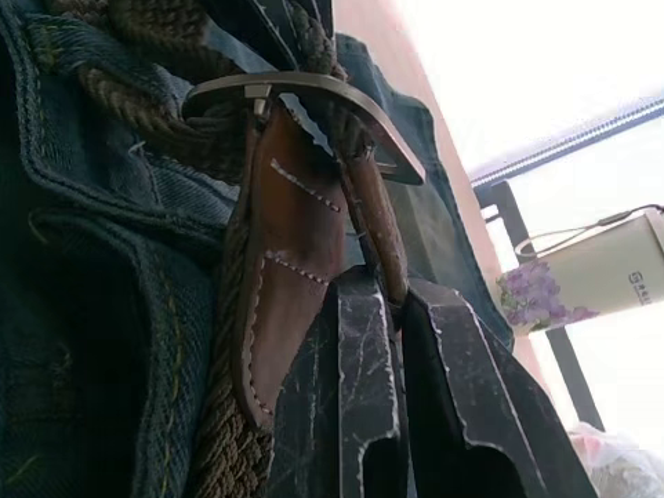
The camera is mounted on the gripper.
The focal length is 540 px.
### How far away from the viewer does the buckle at (309, 100) sit?
A: 10.4 cm
B: 20.8 cm
A

### Please give distance of the spot at pixel (449, 451) from the buckle at (309, 100).
A: 6.8 cm
B: 12.5 cm
A

### How far would I have to move to get from the spot at pixel (373, 397) to the spot at pixel (22, 8) in a straight line?
A: 24.5 cm
B: 46.4 cm
C: 88.1 cm
D: 12.9 cm
D

